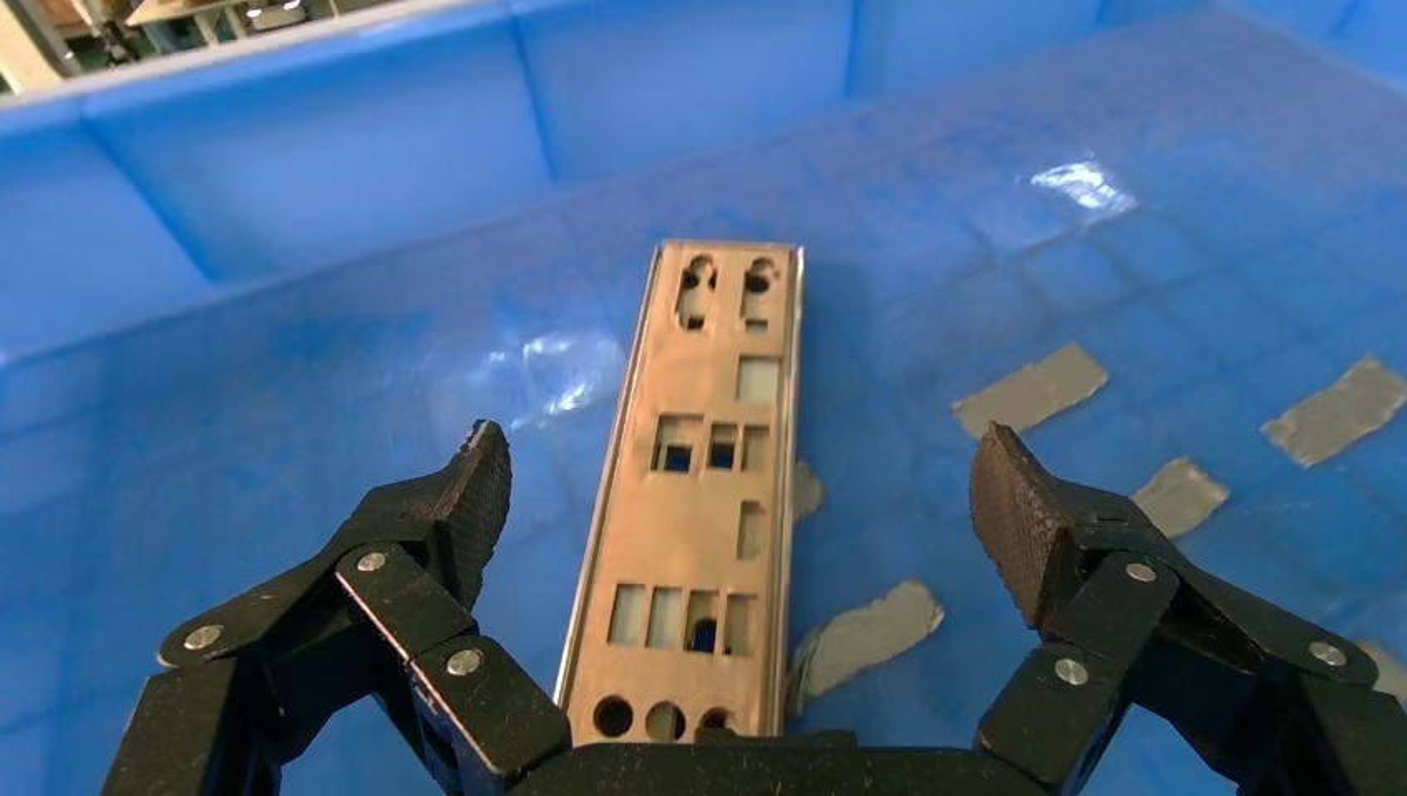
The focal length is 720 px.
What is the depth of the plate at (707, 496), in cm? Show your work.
Real size ≈ 5.3 cm
Opposite edges: (600, 490), (794, 500)
Size in pixels = √((794 - 600)² + (500 - 490)²) = 194 px
Depth = focal length · real size / size in pixels = 720 · 5.3 / 194 = 19.7 cm
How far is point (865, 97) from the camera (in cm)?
32.3
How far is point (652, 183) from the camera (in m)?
0.303
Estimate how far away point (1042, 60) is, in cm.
33.7
